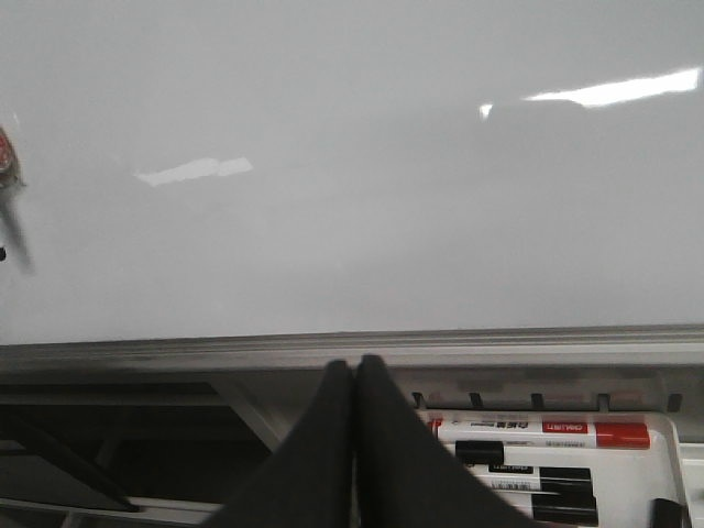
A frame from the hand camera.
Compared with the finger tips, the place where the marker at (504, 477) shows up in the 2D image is lower.
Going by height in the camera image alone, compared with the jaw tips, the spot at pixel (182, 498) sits lower.
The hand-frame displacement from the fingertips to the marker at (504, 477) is 9.7 cm right, 18.9 cm down and 17.7 cm forward.
